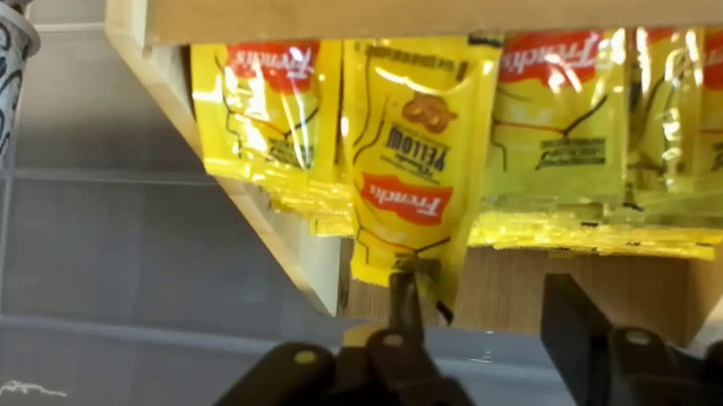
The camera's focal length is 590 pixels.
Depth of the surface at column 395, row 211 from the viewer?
That's 15.4 cm.

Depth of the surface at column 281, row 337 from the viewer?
That's 35.7 cm.

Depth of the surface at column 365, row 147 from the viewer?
That's 14.7 cm.

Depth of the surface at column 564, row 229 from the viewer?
That's 19.6 cm.

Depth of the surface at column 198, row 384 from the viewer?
That's 36.9 cm.

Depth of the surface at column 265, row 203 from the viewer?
That's 20.1 cm.

